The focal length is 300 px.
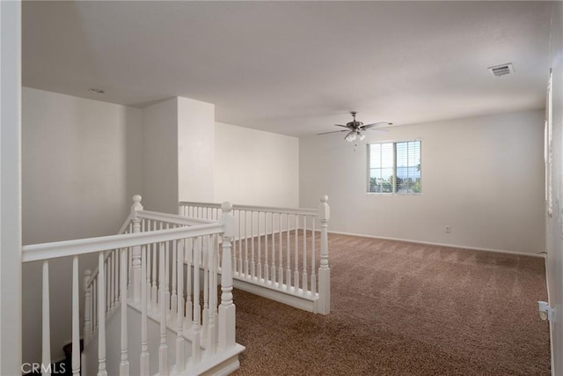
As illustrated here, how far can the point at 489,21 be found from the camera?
225cm

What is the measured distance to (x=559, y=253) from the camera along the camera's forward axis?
1.44 metres

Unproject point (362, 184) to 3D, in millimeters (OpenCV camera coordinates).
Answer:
(1859, -80, 6812)

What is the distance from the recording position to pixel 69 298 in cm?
405

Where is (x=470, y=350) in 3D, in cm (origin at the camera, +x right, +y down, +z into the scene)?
(141, 122, 224)

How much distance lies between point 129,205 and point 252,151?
293cm

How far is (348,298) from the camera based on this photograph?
325 cm

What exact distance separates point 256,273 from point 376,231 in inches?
143

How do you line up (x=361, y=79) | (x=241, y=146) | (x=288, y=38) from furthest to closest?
1. (x=241, y=146)
2. (x=361, y=79)
3. (x=288, y=38)

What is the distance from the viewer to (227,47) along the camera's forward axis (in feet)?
8.75

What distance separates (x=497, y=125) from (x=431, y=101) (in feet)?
5.76

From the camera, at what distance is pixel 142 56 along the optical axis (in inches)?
112

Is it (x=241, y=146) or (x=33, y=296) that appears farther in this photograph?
(x=241, y=146)

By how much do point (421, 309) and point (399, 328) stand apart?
53 centimetres

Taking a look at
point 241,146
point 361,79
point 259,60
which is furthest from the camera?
point 241,146

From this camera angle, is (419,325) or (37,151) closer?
(419,325)

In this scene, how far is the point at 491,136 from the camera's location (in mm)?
5273

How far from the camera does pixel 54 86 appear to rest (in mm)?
3662

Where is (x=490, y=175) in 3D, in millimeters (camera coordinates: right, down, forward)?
(3713, -219, 5301)

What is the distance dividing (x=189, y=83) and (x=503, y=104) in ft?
15.1

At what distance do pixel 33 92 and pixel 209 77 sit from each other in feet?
7.54

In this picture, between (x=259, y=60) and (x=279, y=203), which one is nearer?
(x=259, y=60)

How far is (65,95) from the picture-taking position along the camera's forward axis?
13.0 ft
